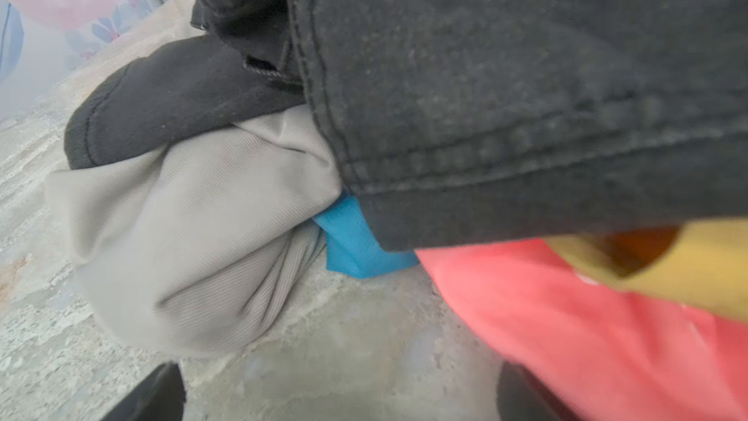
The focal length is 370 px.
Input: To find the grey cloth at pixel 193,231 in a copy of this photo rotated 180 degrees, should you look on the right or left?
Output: Right.
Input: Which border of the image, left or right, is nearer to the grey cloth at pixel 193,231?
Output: Left.
